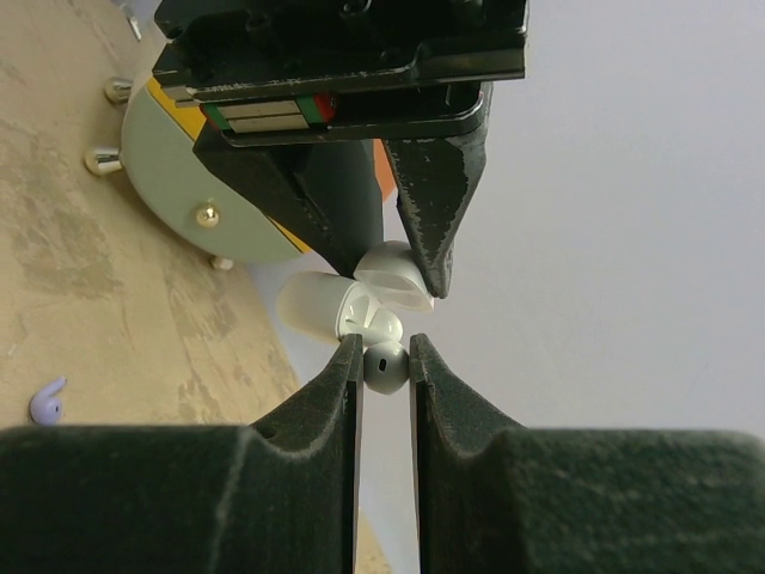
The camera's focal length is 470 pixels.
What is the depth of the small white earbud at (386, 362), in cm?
13.6
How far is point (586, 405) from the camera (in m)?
0.556
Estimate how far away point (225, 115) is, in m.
0.102
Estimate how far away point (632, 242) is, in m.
0.538
